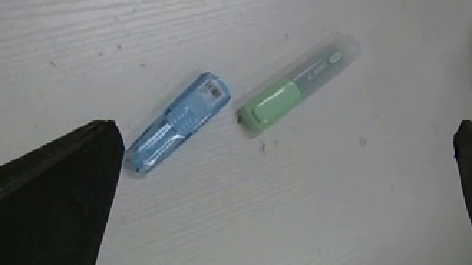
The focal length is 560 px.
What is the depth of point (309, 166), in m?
0.430
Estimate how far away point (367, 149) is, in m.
0.459
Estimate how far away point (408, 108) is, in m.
0.489
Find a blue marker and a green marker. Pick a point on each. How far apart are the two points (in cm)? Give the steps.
Blue marker: at (205, 98), depth ≈ 38.7 cm
Green marker: at (297, 85), depth ≈ 43.5 cm
Offset in the image plane ≈ 6.3 cm
Depth offset = 43.5 - 38.7 = 4.8 cm
Total distance = sqrt(offset in the image plane^2 + depth offset^2) = sqrt(6.3^2 + 4.8^2) = 7.9 cm
